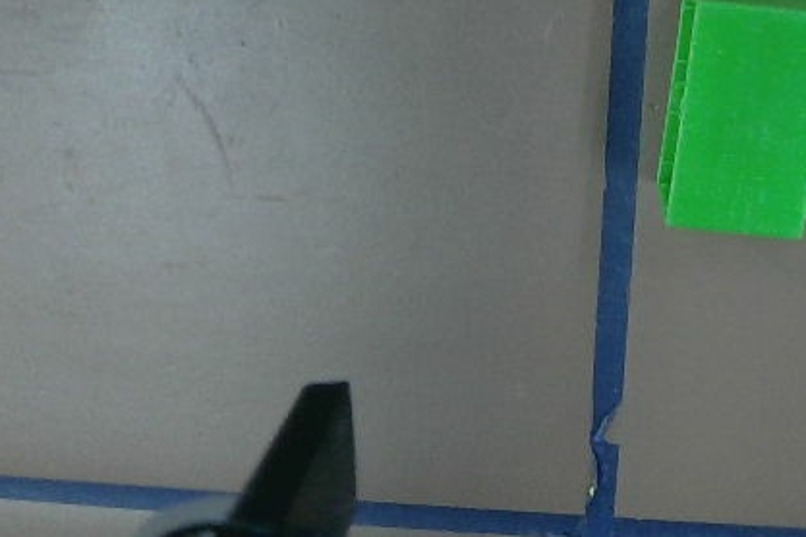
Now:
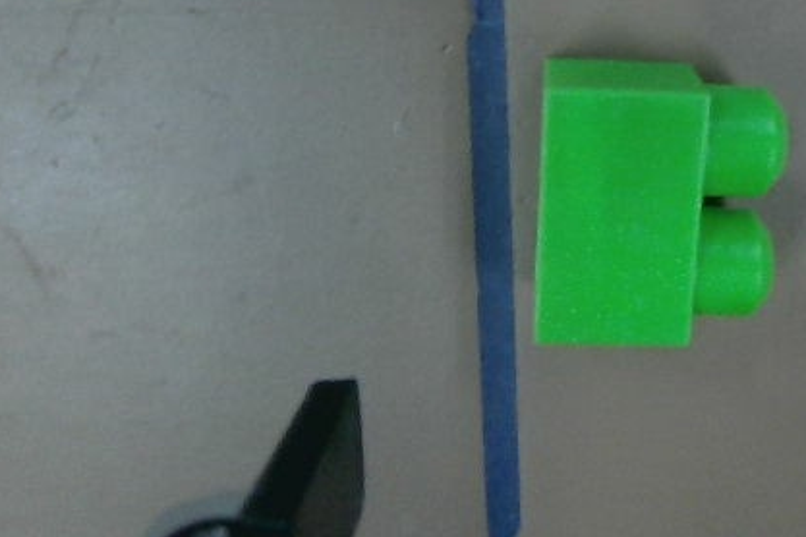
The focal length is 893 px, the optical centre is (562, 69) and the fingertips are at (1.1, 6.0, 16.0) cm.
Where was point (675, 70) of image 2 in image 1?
out of view
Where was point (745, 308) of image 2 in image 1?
out of view
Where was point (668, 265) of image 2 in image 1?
[790, 166]
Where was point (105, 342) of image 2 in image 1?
[271, 205]
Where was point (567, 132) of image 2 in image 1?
[712, 40]
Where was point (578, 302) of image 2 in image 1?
[708, 191]
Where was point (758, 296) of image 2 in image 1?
out of view
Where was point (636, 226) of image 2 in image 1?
[766, 129]
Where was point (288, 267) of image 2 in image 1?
[439, 151]
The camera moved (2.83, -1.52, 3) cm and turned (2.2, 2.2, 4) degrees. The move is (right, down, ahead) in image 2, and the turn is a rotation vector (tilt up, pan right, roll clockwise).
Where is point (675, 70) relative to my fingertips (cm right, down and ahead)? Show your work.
Same point in image 1: out of view, so can't triangulate
Depth by eye ≈ 22.2 cm
Right of the camera = (x − centre x) × depth / focal length = (675 − 562) × 22.2 / 893 = 2.8 cm
Down from the camera = (y − centre y) × depth / focal length = (70 − 69) × 22.2 / 893 = 0.0 cm
Offset = (right, down, depth) − fingertips = (2.8, 0.0, 22.2) − (1.1, 6.0, 16.0) = (1.7, -6.0, 6.2) cm
Is that point where the fingertips would close? no
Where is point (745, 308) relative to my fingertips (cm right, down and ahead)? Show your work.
Same point in image 1: out of view, so can't triangulate
Depth by eye ≈ 21.7 cm
Right of the camera = (x − centre x) × depth / focal length = (745 − 562) × 21.7 / 893 = 4.4 cm
Down from the camera = (y − centre y) × depth / focal length = (308 − 69) × 21.7 / 893 = 5.8 cm
Offset = (right, down, depth) − fingertips = (4.4, 5.8, 21.7) − (1.1, 6.0, 16.0) = (3.3, -0.2, 5.7) cm
Is that point where the fingertips would close? no
